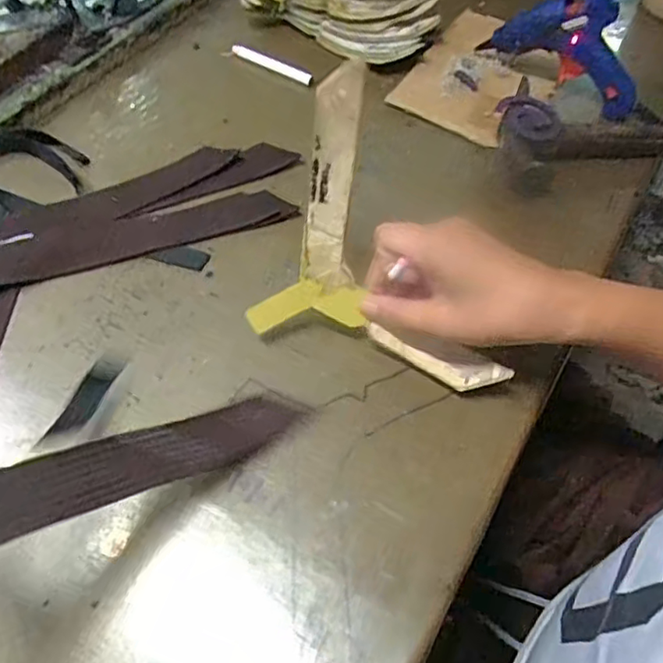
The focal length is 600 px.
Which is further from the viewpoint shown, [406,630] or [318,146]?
[318,146]

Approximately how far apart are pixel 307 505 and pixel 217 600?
0.068 metres

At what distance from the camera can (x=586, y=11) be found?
0.469 meters

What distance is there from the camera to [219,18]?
23.06 inches

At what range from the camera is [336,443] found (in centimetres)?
36.2

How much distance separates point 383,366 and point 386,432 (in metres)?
0.045

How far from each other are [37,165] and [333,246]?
265 millimetres

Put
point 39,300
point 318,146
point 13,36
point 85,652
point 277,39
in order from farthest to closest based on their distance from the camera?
point 277,39
point 13,36
point 39,300
point 318,146
point 85,652

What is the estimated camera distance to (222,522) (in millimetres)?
340

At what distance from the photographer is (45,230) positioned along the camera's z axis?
44.2 cm

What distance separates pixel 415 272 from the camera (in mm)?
342

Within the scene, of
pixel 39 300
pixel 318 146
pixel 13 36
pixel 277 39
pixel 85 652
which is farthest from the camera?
pixel 277 39

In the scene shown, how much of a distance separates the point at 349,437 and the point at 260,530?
74 mm

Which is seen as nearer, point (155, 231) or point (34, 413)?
point (34, 413)

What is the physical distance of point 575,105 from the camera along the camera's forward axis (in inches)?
20.01

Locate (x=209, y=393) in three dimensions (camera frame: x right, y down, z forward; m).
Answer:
(-0.077, 0.039, 0.383)

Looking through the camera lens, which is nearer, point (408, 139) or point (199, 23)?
point (408, 139)

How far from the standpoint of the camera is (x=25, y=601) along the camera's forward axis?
316 millimetres

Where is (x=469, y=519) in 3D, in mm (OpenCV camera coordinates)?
(78, 105, 335)

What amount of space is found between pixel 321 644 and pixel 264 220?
0.936 ft

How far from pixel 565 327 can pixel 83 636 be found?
0.300 metres

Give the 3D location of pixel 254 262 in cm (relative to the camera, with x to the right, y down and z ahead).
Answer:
(-5.5, -4.9, 43.3)

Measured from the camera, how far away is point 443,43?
1.872 ft
